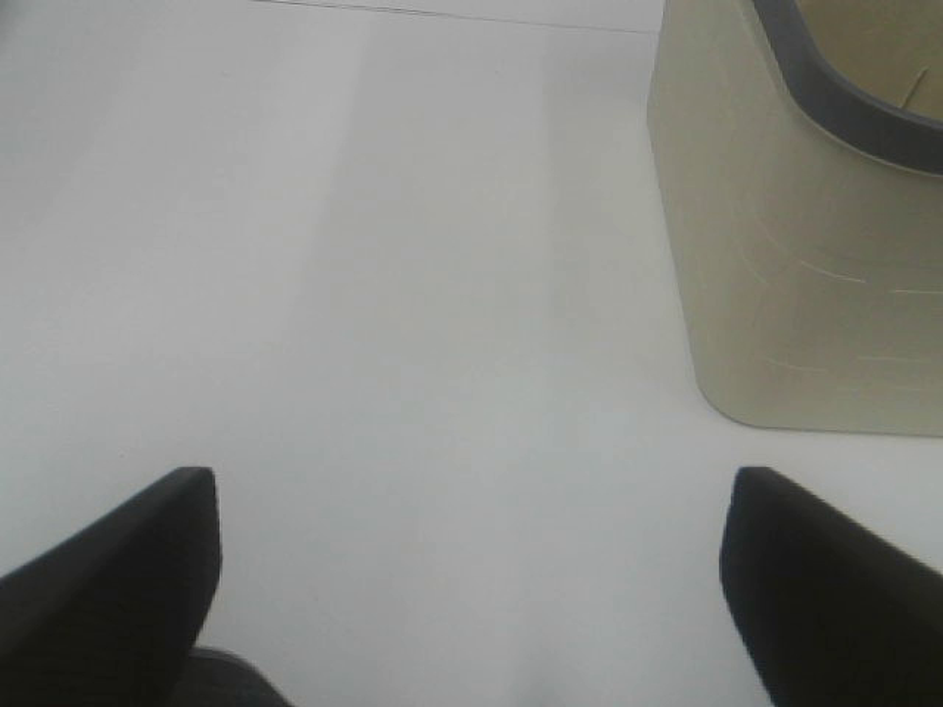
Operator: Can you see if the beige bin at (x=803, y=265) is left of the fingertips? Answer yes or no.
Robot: No
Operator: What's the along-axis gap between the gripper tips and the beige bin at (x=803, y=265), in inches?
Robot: Approx. 7.5 inches
